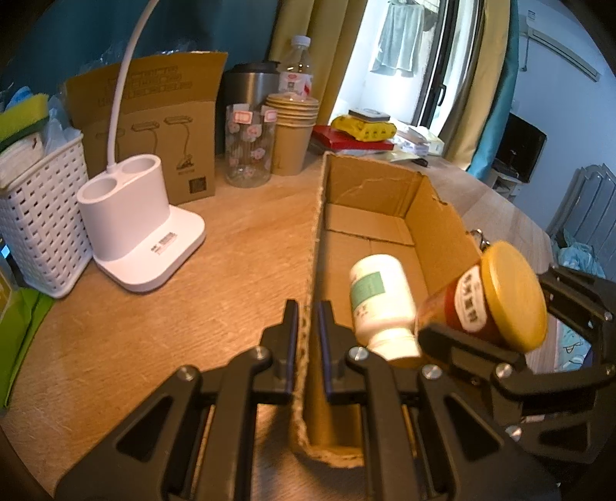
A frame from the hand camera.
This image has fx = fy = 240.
Point <183, 135> sits 204 millimeters from the camera.
Between point <146, 177> and point <272, 389>, the more distant from the lens is point <146, 177>.
Between point <128, 336> and point <300, 221>, the greater distance from the camera belongs to point <300, 221>.
Point <272, 289> appears at a camera distance of 184 millimeters.
Relative to the camera, point <340, 163> sits at a depth of 249 millimeters.
